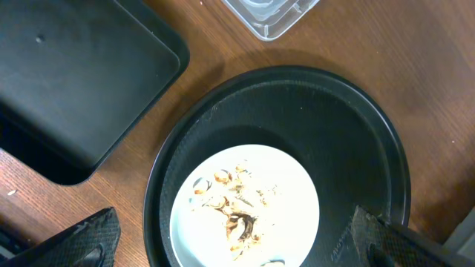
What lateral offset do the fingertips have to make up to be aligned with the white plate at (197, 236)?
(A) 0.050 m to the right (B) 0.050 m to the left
B
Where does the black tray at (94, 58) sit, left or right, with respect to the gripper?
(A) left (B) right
A
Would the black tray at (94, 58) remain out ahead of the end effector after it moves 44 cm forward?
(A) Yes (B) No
B
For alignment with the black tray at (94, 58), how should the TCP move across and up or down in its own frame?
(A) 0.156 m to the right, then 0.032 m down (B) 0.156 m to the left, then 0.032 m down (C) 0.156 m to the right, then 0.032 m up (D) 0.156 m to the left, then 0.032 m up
D
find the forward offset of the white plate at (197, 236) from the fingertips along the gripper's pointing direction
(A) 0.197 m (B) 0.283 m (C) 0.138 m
C
